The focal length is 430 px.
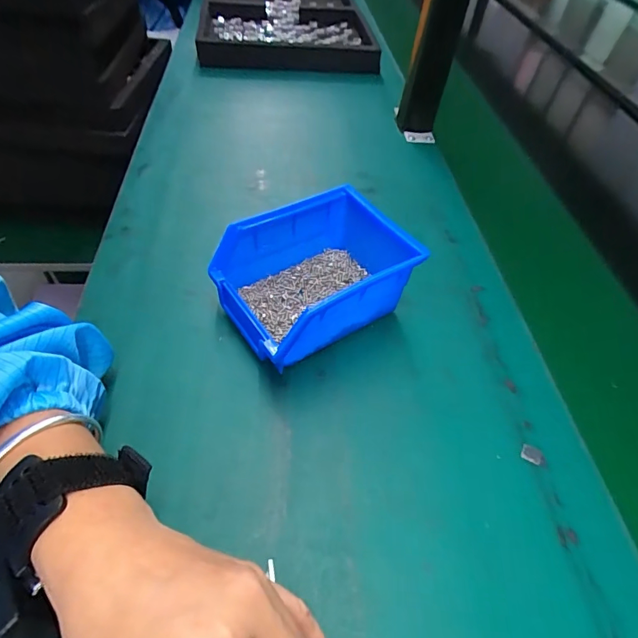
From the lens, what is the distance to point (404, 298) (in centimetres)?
40.7

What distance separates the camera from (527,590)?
0.844ft

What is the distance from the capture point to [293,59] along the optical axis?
696 millimetres

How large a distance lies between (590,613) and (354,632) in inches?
5.49

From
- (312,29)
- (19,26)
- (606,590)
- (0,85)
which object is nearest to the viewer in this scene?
(606,590)

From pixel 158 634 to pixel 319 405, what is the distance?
19.1cm

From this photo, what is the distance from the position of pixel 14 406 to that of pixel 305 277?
0.776ft

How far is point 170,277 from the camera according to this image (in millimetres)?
392

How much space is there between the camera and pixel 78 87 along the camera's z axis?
0.534m

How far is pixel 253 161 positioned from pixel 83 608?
46.5 cm

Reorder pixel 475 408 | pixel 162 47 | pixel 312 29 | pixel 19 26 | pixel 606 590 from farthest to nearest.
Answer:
pixel 312 29 → pixel 162 47 → pixel 19 26 → pixel 475 408 → pixel 606 590

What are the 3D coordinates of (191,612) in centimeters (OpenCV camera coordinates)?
(-4.6, 10.5, 15.3)

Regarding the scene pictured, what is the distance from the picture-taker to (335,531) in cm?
26.8

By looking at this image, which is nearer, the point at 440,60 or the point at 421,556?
the point at 421,556

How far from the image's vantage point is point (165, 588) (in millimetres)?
164

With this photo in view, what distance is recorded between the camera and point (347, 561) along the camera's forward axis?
0.257m

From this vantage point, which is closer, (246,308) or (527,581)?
(527,581)

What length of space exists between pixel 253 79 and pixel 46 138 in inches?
12.20

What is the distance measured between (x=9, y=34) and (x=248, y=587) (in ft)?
2.011

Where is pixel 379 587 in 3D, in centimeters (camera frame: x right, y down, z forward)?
(3.5, 15.7, 25.1)

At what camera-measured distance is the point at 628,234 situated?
170.4 centimetres

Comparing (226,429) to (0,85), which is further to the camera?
(0,85)

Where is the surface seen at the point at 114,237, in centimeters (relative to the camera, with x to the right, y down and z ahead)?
(-19.6, -7.8, 41.2)
